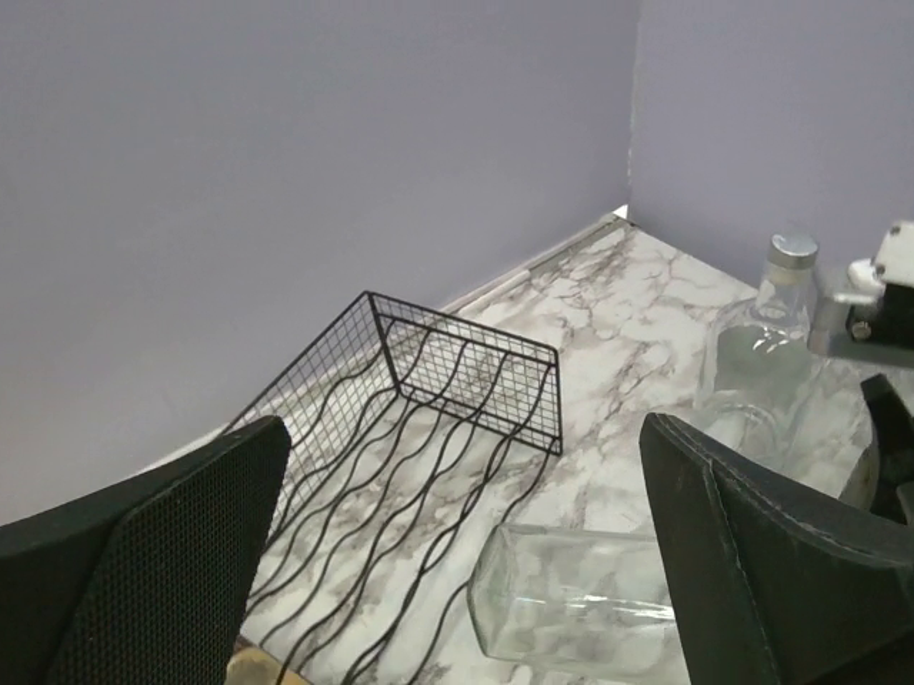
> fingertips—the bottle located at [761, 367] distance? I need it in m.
About 0.410 meters straight-line.
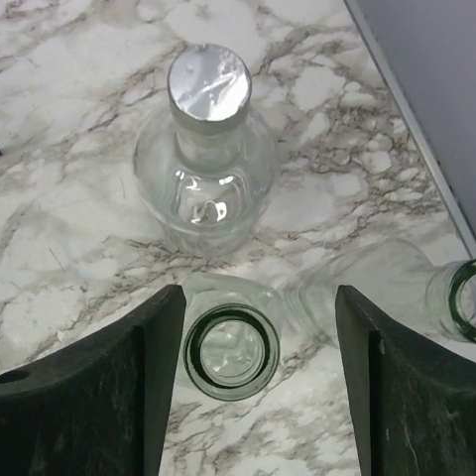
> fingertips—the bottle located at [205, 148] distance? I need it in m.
About 0.078 meters straight-line.
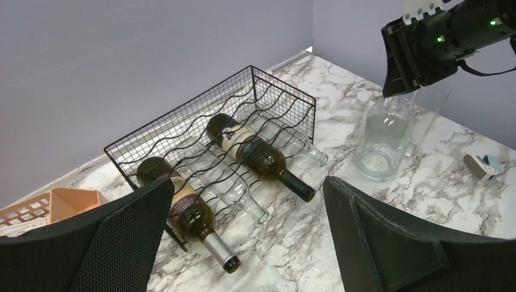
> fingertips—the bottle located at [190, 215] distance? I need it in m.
About 0.344 meters straight-line.
